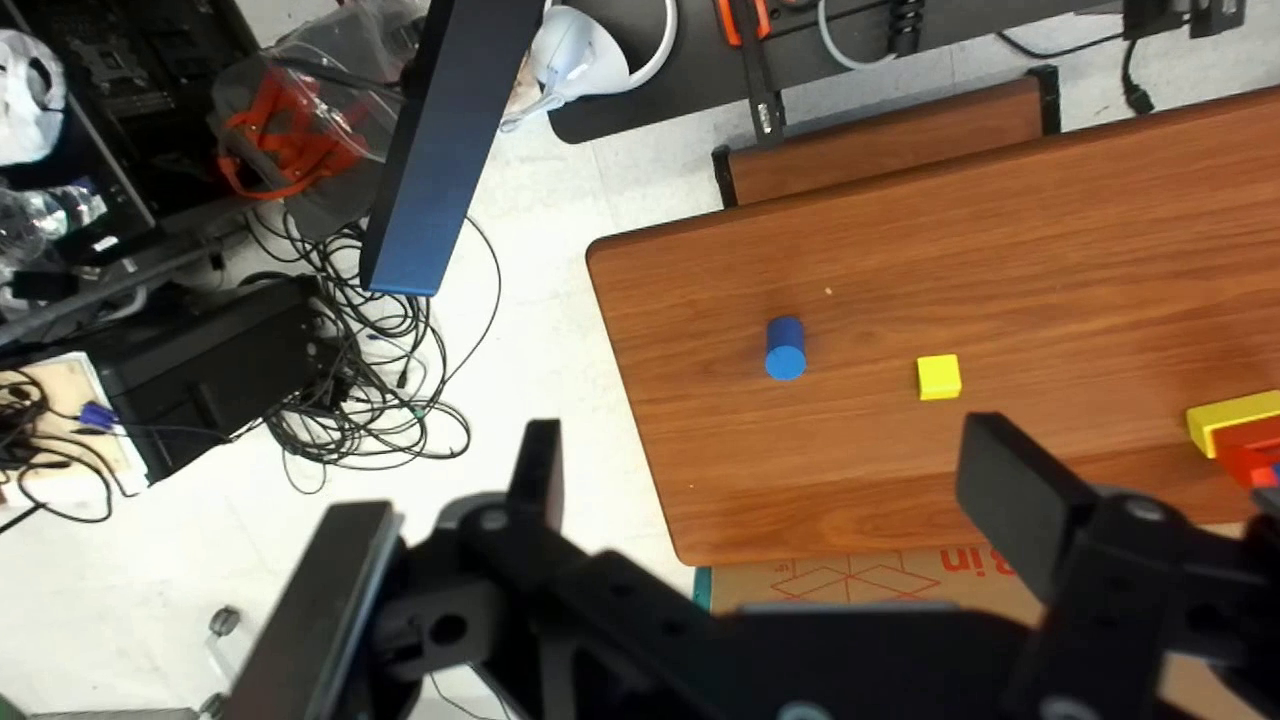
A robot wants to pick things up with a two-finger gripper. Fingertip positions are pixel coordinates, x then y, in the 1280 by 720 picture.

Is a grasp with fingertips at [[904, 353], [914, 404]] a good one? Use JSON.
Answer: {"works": false, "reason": "slips"}

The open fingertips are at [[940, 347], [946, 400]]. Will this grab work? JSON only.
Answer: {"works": true}

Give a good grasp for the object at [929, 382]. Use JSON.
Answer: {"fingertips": [[904, 376], [968, 374]]}

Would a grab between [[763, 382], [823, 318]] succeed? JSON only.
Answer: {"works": true}

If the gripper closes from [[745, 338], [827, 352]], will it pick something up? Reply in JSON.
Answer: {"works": true}

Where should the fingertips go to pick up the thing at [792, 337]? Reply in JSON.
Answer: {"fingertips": [[754, 346], [817, 347]]}

